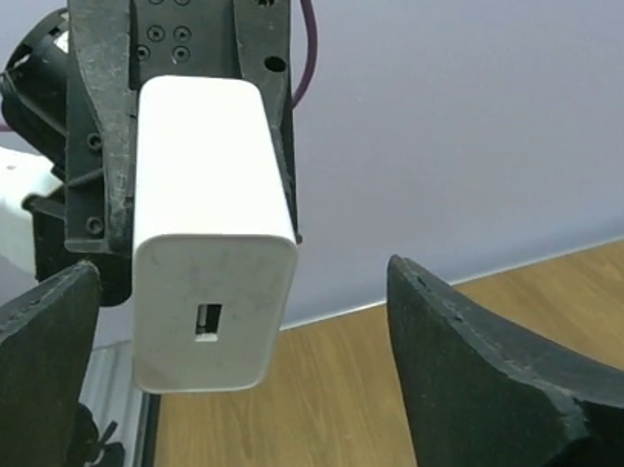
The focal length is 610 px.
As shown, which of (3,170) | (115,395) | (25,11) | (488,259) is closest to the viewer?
(3,170)

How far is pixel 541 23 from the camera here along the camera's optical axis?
71.2 centimetres

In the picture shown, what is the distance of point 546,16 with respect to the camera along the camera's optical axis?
709mm

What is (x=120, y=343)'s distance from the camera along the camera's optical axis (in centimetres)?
81.4

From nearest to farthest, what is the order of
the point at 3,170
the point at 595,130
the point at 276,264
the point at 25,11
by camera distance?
1. the point at 276,264
2. the point at 3,170
3. the point at 25,11
4. the point at 595,130

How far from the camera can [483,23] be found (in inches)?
27.61

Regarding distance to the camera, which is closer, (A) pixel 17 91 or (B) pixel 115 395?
(A) pixel 17 91

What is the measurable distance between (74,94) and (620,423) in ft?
0.604

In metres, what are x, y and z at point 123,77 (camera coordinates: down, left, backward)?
(-0.051, 0.062, -0.192)

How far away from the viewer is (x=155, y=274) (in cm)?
11.6

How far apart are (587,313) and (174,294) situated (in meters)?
0.653

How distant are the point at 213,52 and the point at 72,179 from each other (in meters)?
0.070

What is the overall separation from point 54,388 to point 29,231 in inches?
9.78

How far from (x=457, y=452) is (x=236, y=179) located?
0.065 m

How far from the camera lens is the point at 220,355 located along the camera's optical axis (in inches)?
5.20

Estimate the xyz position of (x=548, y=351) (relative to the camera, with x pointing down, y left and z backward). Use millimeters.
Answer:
(17, -34, -93)

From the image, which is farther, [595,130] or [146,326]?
[595,130]

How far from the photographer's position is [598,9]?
2.349ft

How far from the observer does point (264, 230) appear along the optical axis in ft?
0.382

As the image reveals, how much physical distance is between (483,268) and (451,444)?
2.526ft

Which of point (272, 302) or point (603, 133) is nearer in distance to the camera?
point (272, 302)

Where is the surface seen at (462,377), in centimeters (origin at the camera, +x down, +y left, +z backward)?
(2.2, -2.3, -9.8)

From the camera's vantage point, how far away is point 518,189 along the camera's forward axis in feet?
2.633
